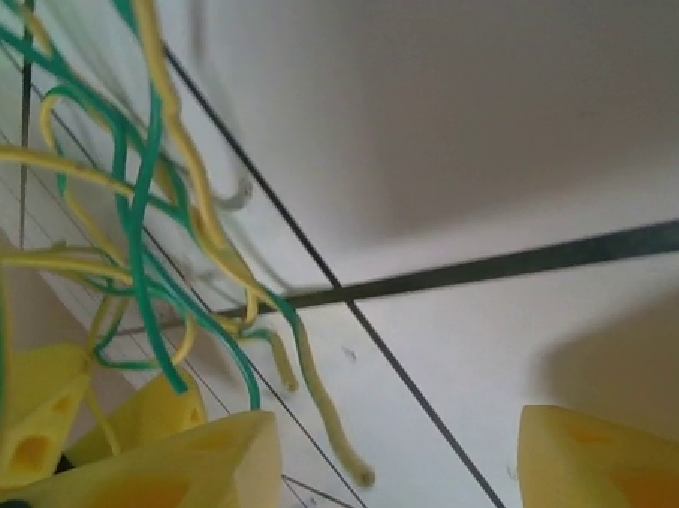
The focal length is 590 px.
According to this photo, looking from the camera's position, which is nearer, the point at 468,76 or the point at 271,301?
the point at 468,76

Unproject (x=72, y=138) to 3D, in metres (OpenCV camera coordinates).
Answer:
(-0.089, -0.039, 0.203)

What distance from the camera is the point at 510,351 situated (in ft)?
0.314

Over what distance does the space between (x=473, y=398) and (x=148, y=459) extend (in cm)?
6.3

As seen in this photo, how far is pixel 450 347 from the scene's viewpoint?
0.109 meters

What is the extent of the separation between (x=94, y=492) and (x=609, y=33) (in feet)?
0.240

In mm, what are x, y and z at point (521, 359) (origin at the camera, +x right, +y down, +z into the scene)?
(30, 17, 95)

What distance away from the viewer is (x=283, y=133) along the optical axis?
0.105 meters

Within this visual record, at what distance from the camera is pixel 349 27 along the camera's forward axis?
7.6 centimetres

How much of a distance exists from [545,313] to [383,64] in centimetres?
4.2

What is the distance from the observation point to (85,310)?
0.480m

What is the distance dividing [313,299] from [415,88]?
0.248 ft

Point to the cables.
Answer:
[148,199]

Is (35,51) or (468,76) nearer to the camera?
(468,76)

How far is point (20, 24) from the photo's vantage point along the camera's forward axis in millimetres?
168

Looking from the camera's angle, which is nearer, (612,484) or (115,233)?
(612,484)

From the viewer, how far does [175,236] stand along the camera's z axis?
0.617 feet

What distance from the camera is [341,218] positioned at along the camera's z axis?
108mm
